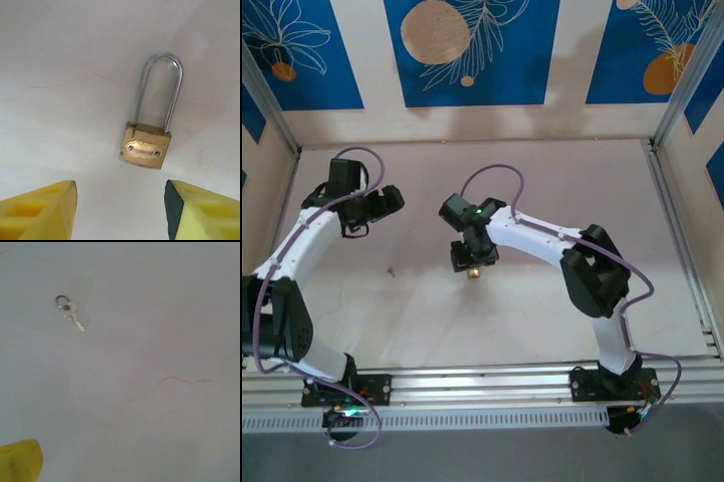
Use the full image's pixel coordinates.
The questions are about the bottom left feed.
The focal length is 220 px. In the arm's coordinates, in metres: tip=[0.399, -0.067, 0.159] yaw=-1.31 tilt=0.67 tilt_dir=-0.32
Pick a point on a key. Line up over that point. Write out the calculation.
Key: pixel (72, 313)
Where the gripper would land: (89, 417)
Error right in the image ~ -0.019 m
Error up in the image ~ 0.107 m
Image right, in the arm's axes = (cos(yaw), sin(yaw)) = (cos(-1.31), sin(-1.31)) = (0.258, -0.966)
Image up, in the arm's axes = (-sin(yaw), cos(yaw)) = (0.966, 0.258)
Move = error right * image right + error up * image up = -0.019 * (0.258, -0.966) + 0.107 * (0.966, 0.258) = (0.098, 0.046) m
Goal = tip + move = (0.399, -0.067) + (0.098, 0.046) = (0.497, -0.021) m
Length of the move = sqrt(0.098**2 + 0.046**2) = 0.108 m
Lined up to begin with (within 0.02 m)? 0.108 >= 0.02, so no
